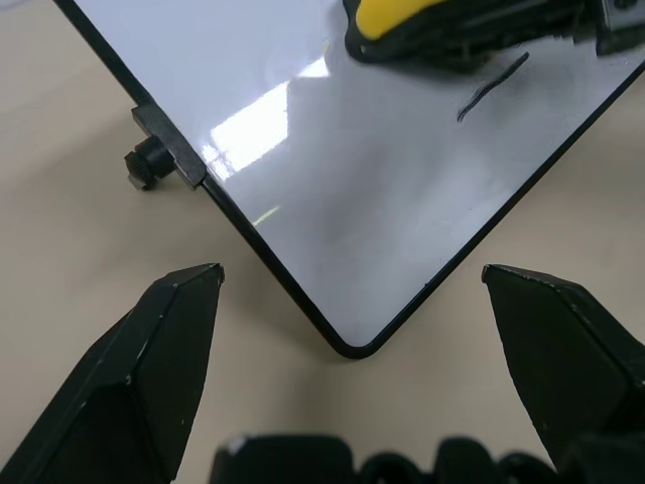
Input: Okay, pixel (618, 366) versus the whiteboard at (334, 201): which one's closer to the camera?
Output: Pixel (618, 366), by the look of it.
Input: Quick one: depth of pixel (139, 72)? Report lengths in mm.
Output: Maybe 135 millimeters.
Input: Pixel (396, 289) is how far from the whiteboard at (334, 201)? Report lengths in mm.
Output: They're about 44 millimeters apart.
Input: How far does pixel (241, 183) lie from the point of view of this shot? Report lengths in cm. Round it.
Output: Maybe 14 centimeters.
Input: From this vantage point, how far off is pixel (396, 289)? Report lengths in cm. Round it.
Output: Roughly 16 centimeters.
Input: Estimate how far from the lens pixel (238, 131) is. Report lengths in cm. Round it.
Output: Somewhere near 15 centimeters.
